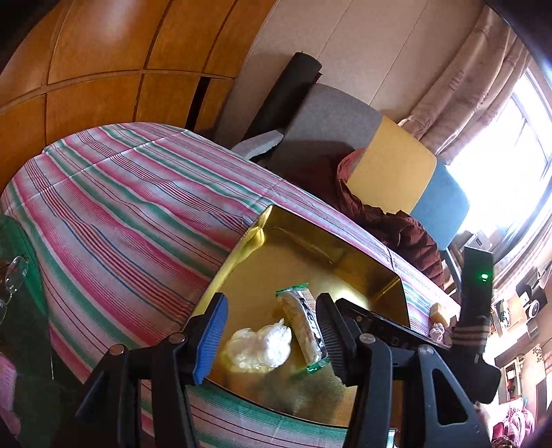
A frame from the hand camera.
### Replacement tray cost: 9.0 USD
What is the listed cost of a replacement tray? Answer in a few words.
9.0 USD

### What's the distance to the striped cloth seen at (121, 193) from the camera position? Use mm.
Its depth is about 287 millimeters.

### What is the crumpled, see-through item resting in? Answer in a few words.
The gold-brown tray

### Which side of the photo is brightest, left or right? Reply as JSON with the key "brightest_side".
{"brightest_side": "right"}

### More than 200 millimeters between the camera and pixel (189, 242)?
yes

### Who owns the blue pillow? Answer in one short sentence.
I can't tell who owns it from the photo.

